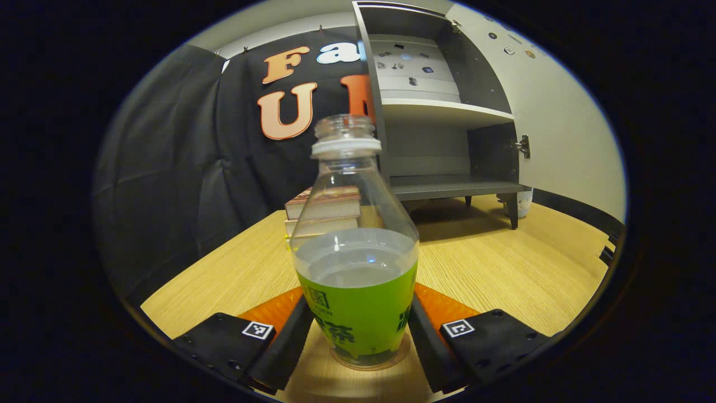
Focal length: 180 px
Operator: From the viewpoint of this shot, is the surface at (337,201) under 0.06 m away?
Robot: no
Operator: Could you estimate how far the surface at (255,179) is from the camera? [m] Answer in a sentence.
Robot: Along the camera's viewing axis, the surface at (255,179) is 0.818 m out.
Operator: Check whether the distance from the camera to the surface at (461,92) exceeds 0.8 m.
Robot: no
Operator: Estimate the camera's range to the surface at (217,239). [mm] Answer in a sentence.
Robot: The surface at (217,239) has a depth from the camera of 659 mm.
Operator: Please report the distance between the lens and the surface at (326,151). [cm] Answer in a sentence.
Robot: The camera is separated from the surface at (326,151) by 8.9 cm.
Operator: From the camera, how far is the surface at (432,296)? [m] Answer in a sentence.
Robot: The range from the camera to the surface at (432,296) is 0.102 m.
